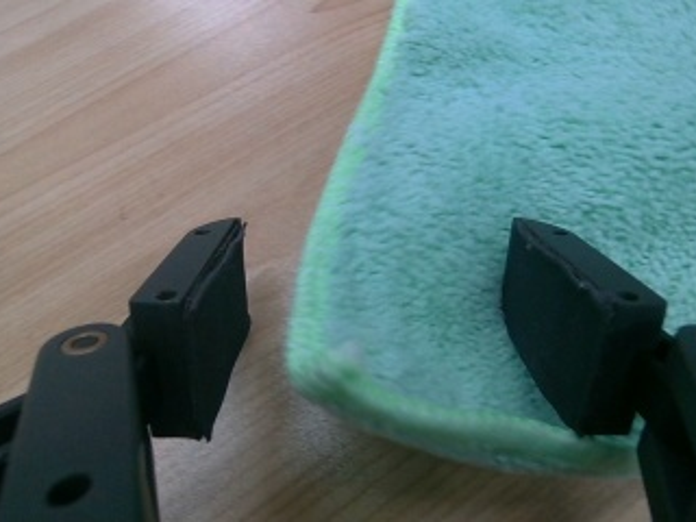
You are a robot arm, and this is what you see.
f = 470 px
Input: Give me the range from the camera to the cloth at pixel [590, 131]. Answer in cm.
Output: 11.2 cm
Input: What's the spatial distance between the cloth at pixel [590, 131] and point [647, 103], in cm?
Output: 1.8 cm
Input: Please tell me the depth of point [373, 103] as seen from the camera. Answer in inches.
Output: 4.8 in
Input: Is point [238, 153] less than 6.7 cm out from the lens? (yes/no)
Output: no
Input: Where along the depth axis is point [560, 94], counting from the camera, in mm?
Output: 119 mm
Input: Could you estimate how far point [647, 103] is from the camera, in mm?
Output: 116 mm
